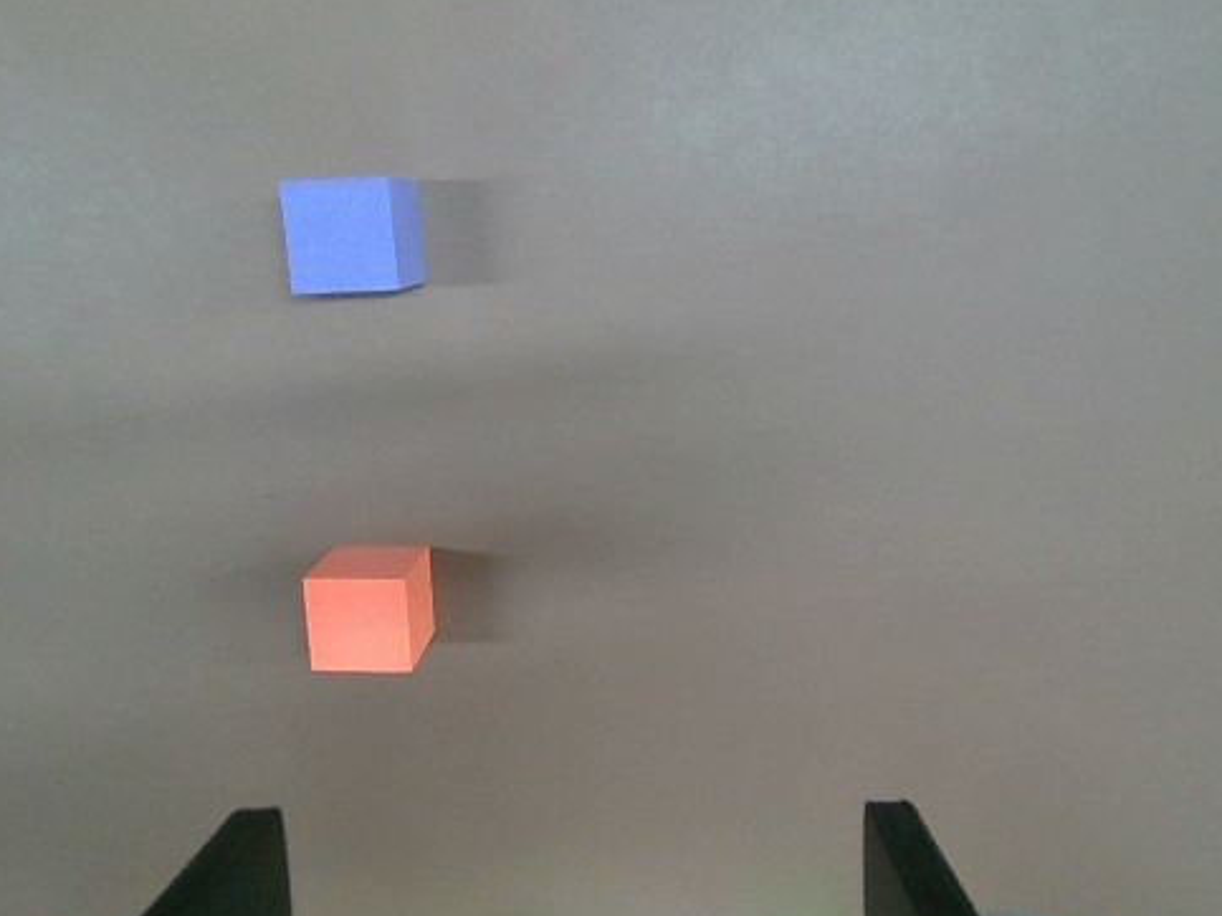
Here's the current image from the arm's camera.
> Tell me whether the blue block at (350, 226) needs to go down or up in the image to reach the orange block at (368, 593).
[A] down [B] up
[A] down
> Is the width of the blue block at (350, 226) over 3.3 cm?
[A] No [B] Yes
[B] Yes
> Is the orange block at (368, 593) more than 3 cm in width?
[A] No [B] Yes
[B] Yes
